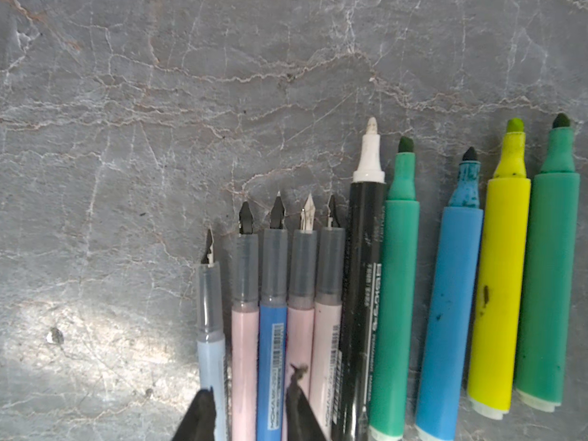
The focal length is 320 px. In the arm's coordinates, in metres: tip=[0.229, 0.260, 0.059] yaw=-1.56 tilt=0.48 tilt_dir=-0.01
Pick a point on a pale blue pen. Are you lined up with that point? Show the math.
Pale blue pen: at (212, 344)
Spot straight below the gripper: (243, 355)
Gap right in the picture: about -0.013 m
Gap up in the picture: about 0.004 m
Picture right, in the arm's axes = (cos(yaw), sin(yaw)) = (cos(-1.56), sin(-1.56)) = (0.011, -1.000)
Picture up, in the arm's axes = (-sin(yaw), cos(yaw)) = (1.000, 0.011)
Move = gap right * picture right + gap up * picture up = -0.013 * (0.011, -1.000) + 0.004 * (1.000, 0.011) = (0.004, 0.013) m
New position = tip + move = (0.229, 0.260) + (0.004, 0.013) = (0.233, 0.273) m
Distance to move = sqrt(0.004^2 + 0.013^2) = 0.014 m
Lined up (within 0.02 m)? 0.014 < 0.02, so yes
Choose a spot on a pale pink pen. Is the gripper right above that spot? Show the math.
Pale pink pen: at (300, 298)
Spot straight below the gripper: (243, 355)
Gap right in the picture: about 0.024 m
Gap up in the picture: about 0.022 m
Picture right, in the arm's axes = (cos(yaw), sin(yaw)) = (cos(-1.56), sin(-1.56)) = (0.011, -1.000)
Picture up, in the arm's axes = (-sin(yaw), cos(yaw)) = (1.000, 0.011)
Move = gap right * picture right + gap up * picture up = 0.024 * (0.011, -1.000) + 0.022 * (1.000, 0.011) = (0.022, -0.024) m
New position = tip + move = (0.229, 0.260) + (0.022, -0.024) = (0.251, 0.236) m
Distance to move = sqrt(0.022^2 + (-0.024)^2) = 0.033 m
Lined up (within 0.02 m)? 0.033 >= 0.02, so no
